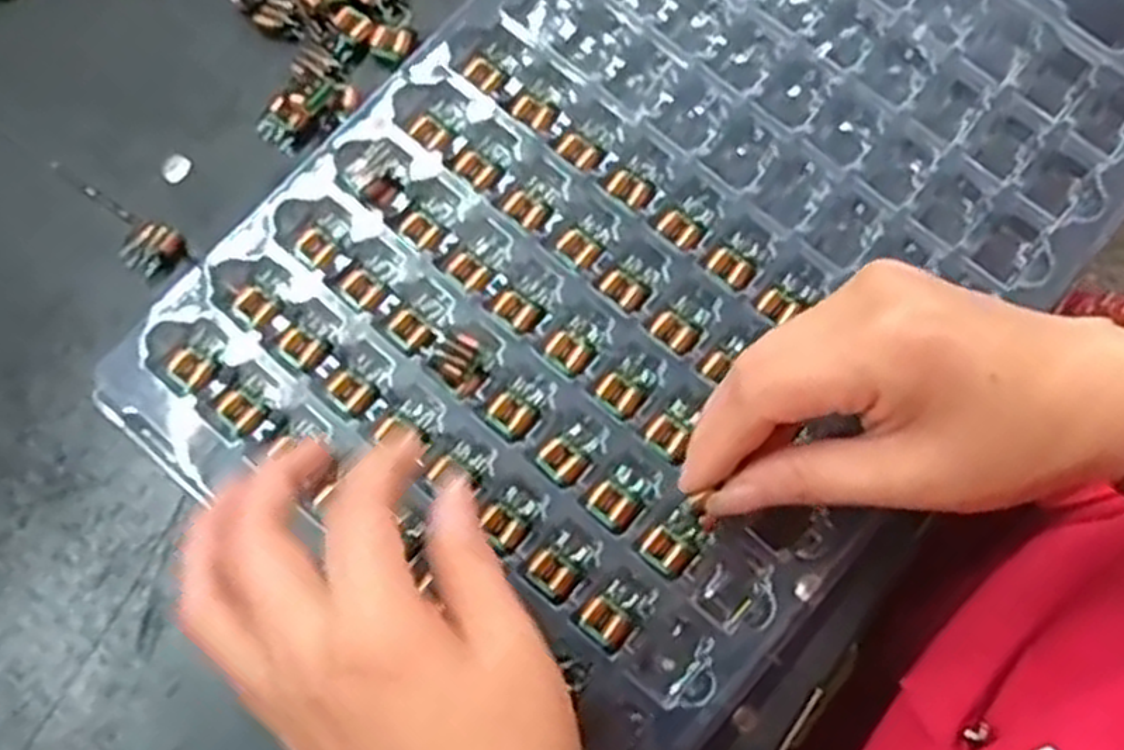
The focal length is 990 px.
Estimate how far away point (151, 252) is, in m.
0.362
